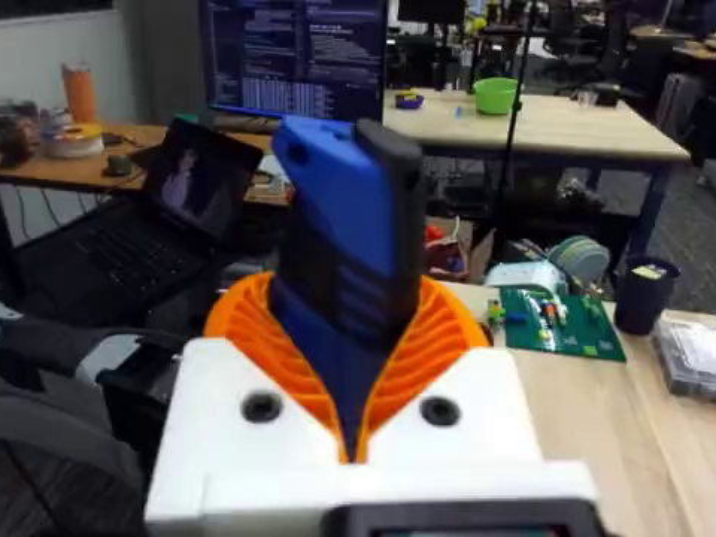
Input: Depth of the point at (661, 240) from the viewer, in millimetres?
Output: 3263 mm or so.
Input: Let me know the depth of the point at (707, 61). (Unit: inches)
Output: The point at (707, 61) sits about 204.9 in away.
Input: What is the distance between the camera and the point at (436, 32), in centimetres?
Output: Roughly 491.6 cm from the viewpoint.
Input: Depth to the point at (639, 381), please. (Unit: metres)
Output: Estimated at 0.724 m.
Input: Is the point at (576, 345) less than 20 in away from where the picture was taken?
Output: no
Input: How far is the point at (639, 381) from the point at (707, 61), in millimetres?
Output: About 5721 mm, straight-line.
